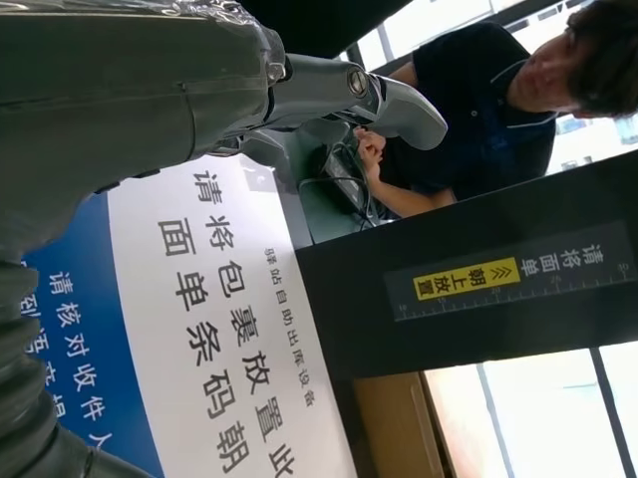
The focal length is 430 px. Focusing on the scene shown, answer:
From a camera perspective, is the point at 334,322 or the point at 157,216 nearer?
the point at 157,216

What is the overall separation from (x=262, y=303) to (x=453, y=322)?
17.2cm

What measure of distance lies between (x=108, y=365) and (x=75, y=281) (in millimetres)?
50

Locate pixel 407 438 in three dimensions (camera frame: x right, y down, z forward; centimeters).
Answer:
(9.6, 21.8, 46.5)

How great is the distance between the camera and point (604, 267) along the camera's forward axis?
32.5 centimetres

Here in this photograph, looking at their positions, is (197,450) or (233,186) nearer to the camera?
(197,450)

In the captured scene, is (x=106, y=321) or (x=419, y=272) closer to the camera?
(x=106, y=321)

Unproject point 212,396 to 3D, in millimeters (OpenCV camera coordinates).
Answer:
(-74, 111, 303)

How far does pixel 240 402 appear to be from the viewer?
326mm

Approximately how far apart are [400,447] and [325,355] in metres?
0.14

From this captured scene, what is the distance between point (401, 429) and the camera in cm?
46.8

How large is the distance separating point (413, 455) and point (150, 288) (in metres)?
0.34

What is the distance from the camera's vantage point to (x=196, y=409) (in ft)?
0.94

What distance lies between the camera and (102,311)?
248mm

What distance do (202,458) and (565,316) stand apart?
294 mm

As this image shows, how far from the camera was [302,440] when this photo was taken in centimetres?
38.1

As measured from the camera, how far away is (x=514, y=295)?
1.175 ft

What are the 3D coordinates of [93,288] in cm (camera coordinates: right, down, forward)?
(-12.8, 2.8, 24.6)

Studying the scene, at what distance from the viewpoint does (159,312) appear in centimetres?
28.3

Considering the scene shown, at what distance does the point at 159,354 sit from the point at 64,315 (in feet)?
0.21

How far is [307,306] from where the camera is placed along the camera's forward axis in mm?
450
